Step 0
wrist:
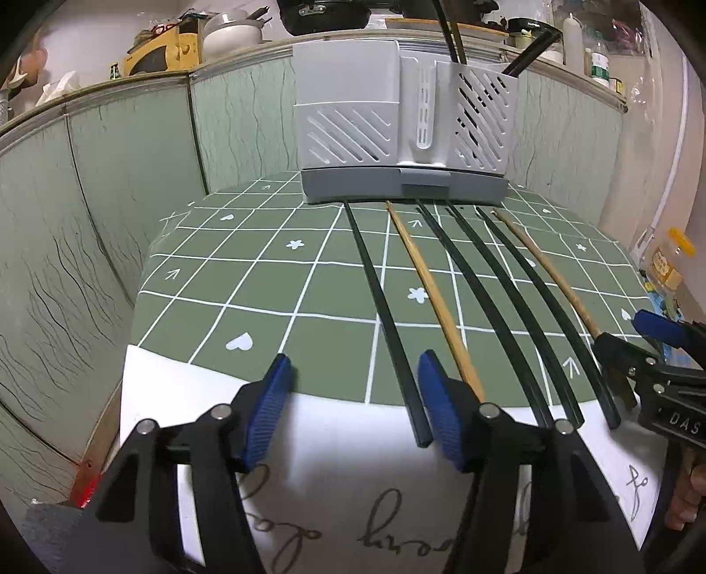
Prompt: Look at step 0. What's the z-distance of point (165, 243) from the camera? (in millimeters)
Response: 231 millimeters.

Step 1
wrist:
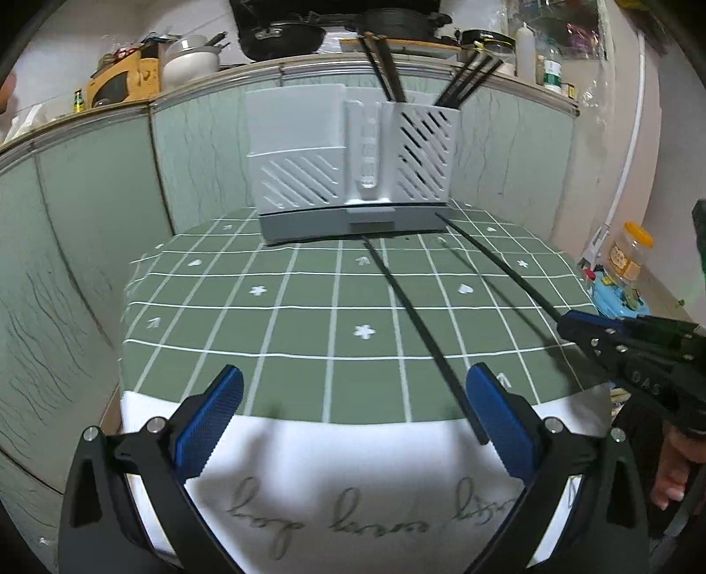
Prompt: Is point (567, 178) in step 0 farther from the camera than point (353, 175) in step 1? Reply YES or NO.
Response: YES.

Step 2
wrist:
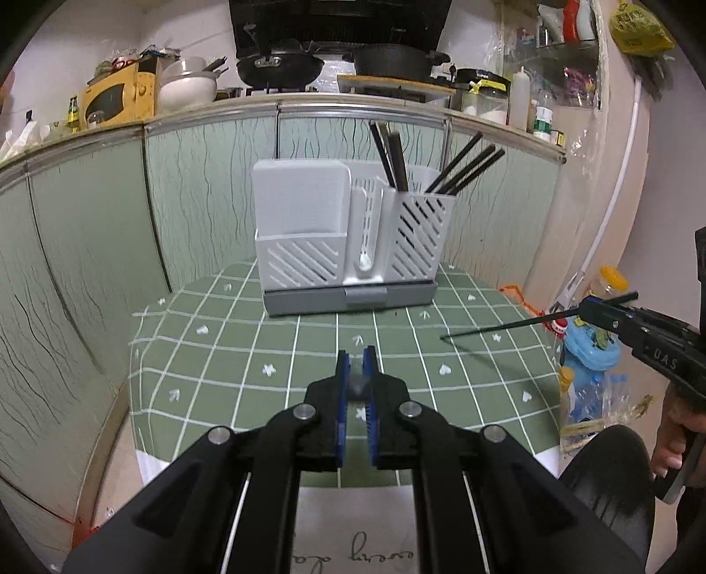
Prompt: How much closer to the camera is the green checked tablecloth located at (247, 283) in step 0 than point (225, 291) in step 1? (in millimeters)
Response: 60 millimeters.

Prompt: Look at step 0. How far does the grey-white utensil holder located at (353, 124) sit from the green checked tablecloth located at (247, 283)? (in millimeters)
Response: 182 millimeters.

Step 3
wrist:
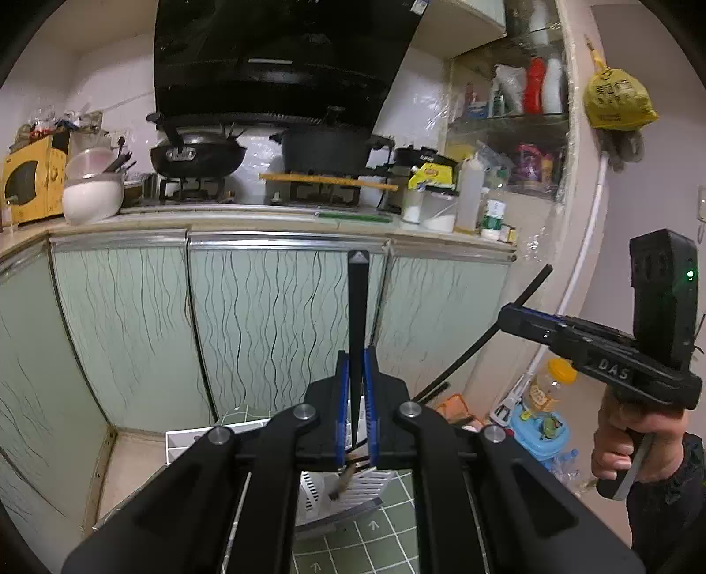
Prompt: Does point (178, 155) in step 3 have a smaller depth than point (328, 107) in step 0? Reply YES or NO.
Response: NO.

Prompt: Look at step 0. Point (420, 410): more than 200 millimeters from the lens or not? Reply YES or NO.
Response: NO.

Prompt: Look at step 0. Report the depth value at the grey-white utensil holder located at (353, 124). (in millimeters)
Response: 230 millimeters.

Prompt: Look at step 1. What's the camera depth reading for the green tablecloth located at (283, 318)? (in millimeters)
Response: 212 millimeters.

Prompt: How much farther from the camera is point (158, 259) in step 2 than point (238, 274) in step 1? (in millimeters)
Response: 509 millimeters.

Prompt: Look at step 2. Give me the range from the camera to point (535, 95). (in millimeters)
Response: 567 millimeters.

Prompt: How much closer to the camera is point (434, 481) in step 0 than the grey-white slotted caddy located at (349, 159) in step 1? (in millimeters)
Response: 188 millimeters.

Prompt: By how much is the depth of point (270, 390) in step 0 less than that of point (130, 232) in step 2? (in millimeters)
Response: 503 millimeters.

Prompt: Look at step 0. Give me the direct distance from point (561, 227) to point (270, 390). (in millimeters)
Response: 347 millimeters.

